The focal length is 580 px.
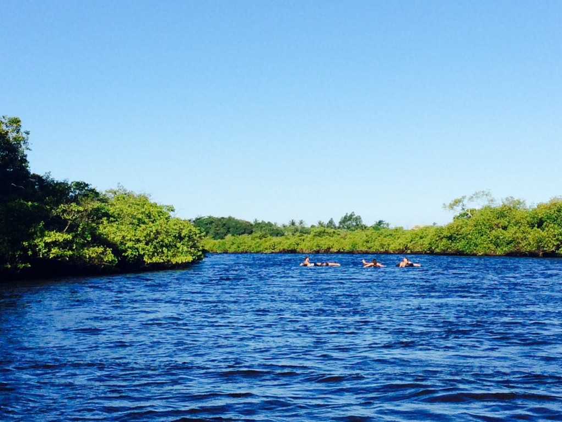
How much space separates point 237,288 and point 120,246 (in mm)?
14843

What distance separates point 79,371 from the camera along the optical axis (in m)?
11.9

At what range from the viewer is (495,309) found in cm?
2179

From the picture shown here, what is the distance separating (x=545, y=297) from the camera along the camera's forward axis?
25.4m

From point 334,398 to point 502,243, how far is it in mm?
74433

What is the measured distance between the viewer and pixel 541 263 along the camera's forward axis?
188ft

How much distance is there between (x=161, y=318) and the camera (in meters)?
20.0

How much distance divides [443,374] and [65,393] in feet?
23.3

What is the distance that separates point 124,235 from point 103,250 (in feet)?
10.2

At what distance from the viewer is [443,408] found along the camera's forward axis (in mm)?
9279

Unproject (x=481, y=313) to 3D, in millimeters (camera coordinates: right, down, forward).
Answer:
(7104, 3636, 20587)

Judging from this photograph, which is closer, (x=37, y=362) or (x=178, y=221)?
(x=37, y=362)

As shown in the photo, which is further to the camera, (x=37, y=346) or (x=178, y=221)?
(x=178, y=221)

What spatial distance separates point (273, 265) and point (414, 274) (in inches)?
966

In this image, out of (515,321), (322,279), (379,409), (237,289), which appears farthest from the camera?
(322,279)

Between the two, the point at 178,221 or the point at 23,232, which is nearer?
the point at 23,232

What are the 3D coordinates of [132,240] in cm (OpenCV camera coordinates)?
(-1141, 225, 4460)

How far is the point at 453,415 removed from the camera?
891 centimetres

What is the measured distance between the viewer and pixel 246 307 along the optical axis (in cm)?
2313

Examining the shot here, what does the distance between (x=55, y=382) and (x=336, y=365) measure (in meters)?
5.61

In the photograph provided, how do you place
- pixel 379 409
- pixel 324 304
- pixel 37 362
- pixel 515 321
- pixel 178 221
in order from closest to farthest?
pixel 379 409 < pixel 37 362 < pixel 515 321 < pixel 324 304 < pixel 178 221

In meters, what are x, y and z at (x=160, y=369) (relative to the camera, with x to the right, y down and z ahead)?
(-2.51, 3.29, 12.04)

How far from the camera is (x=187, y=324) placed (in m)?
18.6
